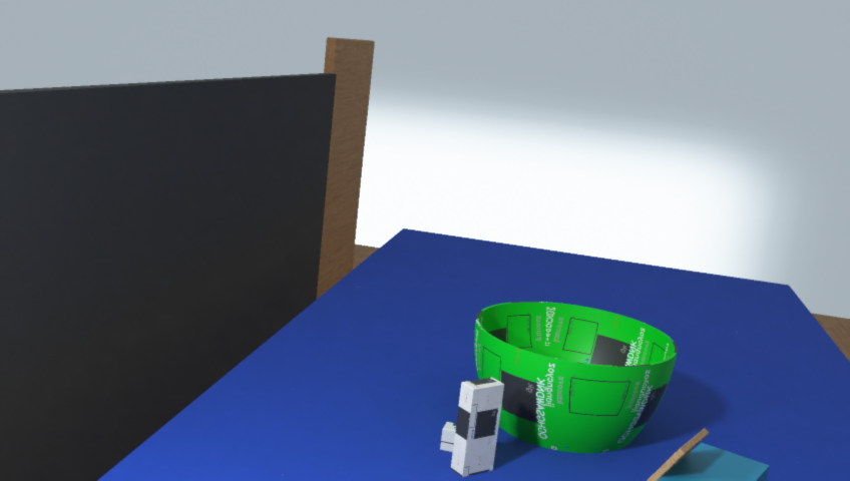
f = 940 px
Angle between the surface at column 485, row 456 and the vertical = 0 degrees
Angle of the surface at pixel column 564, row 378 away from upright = 5 degrees
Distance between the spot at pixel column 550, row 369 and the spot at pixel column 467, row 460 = 13 cm
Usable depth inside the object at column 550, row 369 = 11 cm
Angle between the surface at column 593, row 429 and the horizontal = 69 degrees
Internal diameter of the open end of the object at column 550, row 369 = 23 cm
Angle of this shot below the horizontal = 12 degrees
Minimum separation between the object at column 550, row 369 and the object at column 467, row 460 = 6 cm
